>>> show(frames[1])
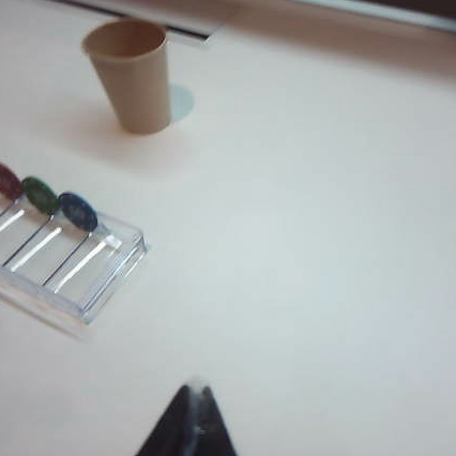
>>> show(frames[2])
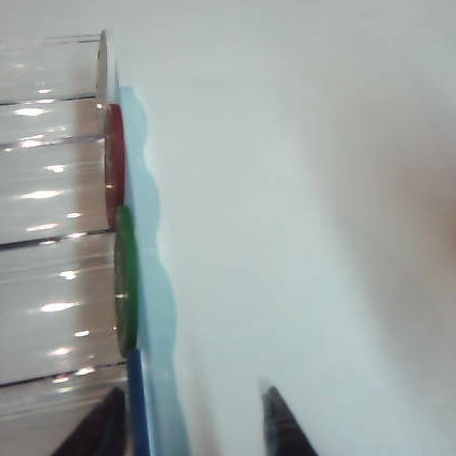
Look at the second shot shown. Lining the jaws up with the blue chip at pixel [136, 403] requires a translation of 1 centimeter left and 0 centimeters down.
